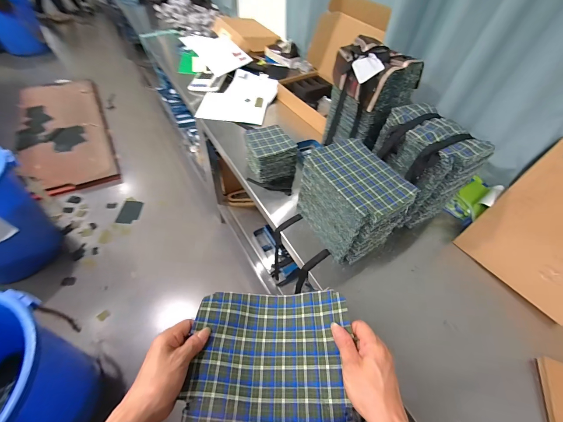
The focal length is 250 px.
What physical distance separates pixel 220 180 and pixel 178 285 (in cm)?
74.2

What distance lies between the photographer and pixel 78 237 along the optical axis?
5.456 ft

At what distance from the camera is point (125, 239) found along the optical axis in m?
1.604

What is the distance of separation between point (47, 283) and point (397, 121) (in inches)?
76.15

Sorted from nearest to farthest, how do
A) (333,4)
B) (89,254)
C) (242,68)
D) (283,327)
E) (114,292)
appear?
(283,327) < (333,4) < (242,68) < (114,292) < (89,254)

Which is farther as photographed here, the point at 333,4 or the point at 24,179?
the point at 24,179

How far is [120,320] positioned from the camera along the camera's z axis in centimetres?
141.6

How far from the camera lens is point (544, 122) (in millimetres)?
725

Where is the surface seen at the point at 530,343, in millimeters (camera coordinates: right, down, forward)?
(701, 372, 706)

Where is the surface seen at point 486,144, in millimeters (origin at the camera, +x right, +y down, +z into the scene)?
(558, -182, 684)

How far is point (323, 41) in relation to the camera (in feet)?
4.160

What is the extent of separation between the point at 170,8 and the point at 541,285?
2584mm

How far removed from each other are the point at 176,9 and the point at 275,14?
72.7 centimetres

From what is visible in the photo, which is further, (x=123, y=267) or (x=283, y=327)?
(x=123, y=267)

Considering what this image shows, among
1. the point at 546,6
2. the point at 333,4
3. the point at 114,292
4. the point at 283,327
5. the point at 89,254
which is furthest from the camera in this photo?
the point at 89,254

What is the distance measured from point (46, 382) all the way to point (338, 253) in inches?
38.98

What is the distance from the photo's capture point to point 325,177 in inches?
25.40

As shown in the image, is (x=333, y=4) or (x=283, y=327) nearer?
(x=283, y=327)

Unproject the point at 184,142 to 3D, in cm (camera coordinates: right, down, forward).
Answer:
(-74.0, -52.8, 194.8)

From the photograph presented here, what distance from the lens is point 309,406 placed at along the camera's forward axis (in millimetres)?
339

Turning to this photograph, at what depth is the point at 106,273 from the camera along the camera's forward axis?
150.4 cm

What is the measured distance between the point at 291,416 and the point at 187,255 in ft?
5.085

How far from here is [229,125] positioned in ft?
3.641
